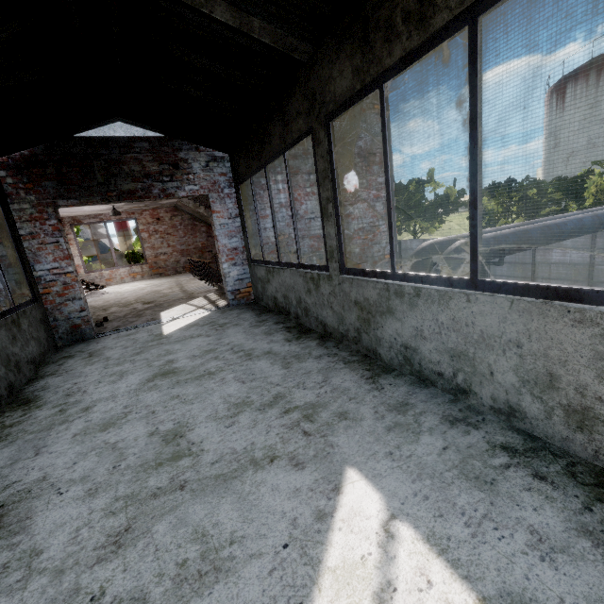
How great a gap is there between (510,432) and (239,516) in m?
1.61

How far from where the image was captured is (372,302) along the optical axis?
9.33 ft

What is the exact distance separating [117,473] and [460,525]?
1.97 metres

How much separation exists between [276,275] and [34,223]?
380 cm

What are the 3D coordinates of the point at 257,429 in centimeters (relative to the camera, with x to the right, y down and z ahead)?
(-32, 92, 216)

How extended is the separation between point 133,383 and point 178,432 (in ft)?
4.26

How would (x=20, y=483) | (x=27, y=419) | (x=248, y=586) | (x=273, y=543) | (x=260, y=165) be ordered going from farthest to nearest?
1. (x=260, y=165)
2. (x=27, y=419)
3. (x=20, y=483)
4. (x=273, y=543)
5. (x=248, y=586)

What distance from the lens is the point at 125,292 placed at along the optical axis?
1091 cm

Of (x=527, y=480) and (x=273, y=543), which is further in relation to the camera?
(x=527, y=480)

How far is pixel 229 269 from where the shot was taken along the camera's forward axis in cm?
609

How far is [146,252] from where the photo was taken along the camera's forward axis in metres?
14.5

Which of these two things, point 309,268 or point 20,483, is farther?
point 309,268

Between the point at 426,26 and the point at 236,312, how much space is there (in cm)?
469

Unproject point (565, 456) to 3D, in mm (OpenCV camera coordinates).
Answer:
(1391, 814, 1593)

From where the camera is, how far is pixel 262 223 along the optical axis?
625cm

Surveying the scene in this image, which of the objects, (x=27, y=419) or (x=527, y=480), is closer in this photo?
(x=527, y=480)

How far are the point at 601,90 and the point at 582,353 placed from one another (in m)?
91.6

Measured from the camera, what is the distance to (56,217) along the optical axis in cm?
475

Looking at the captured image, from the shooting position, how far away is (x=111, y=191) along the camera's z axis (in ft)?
16.5

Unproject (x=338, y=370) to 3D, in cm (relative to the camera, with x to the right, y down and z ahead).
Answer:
(35, 65, 287)

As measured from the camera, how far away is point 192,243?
1530cm

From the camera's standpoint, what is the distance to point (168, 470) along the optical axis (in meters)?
1.89

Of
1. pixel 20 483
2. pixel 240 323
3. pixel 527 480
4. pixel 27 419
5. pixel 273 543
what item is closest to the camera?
pixel 273 543
